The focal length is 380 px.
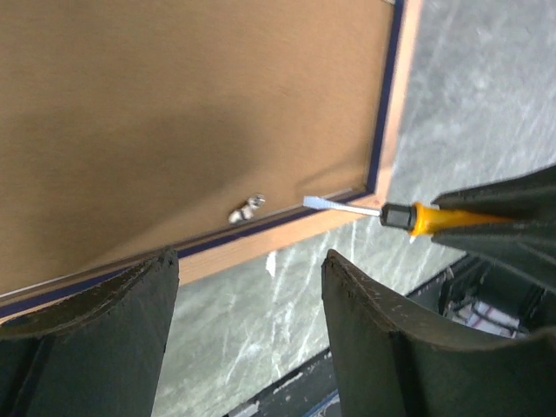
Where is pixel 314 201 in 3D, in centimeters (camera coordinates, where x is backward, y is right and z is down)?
(-20.6, 2.0, -0.3)

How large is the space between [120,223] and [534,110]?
0.488m

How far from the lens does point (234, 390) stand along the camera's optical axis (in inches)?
10.35

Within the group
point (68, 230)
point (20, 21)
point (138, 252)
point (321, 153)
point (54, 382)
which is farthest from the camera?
point (321, 153)

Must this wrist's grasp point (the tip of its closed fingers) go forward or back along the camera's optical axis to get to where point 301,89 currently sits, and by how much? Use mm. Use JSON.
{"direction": "forward", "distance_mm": 44}

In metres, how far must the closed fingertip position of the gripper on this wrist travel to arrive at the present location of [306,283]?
0.134

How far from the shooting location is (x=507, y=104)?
1.295ft

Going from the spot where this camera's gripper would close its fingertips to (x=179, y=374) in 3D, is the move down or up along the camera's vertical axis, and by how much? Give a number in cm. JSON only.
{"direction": "down", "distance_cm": 8.2}

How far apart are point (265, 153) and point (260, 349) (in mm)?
148

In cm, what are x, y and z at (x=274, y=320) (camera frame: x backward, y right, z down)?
(-26.4, -0.2, 7.9)

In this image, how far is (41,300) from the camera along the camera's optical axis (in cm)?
14.1

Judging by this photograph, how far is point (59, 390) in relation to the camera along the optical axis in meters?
0.062

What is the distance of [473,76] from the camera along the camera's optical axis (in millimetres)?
327

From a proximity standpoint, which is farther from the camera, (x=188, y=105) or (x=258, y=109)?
(x=258, y=109)

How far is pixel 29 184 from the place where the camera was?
0.419ft

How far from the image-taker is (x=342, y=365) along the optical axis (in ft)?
0.359

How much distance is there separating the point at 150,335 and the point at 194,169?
0.264 ft

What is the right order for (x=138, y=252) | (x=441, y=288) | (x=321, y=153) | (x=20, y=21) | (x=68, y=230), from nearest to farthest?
1. (x=20, y=21)
2. (x=68, y=230)
3. (x=138, y=252)
4. (x=321, y=153)
5. (x=441, y=288)

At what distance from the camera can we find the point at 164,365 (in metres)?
0.212

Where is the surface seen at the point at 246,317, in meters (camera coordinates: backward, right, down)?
(-0.244, -0.021, 0.071)

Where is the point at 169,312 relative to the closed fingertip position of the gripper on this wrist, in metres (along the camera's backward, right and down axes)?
(0.016, -0.027, 0.019)

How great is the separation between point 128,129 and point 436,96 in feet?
0.808

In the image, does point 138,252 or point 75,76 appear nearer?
point 75,76

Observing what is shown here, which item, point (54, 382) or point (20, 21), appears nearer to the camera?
point (54, 382)

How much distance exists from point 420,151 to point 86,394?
29.9 centimetres

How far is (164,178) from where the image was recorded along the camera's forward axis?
0.161 m

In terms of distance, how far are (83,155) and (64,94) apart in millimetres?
22
